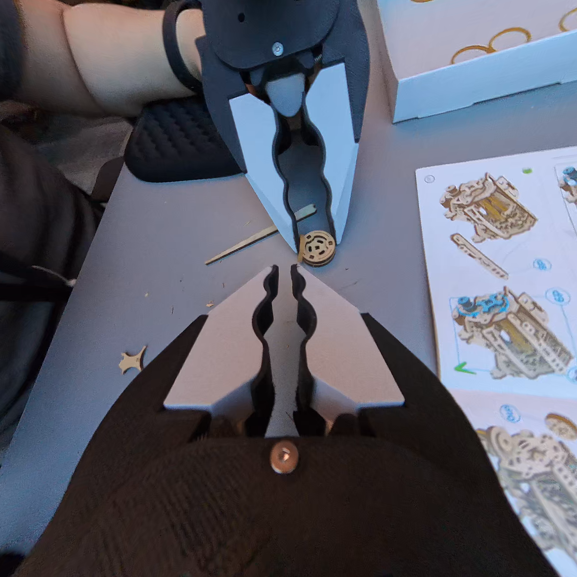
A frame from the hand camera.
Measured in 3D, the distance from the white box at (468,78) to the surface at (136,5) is 1.537 metres.
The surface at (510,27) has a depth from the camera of 0.197 metres.
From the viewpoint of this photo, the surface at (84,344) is 0.222 metres away.
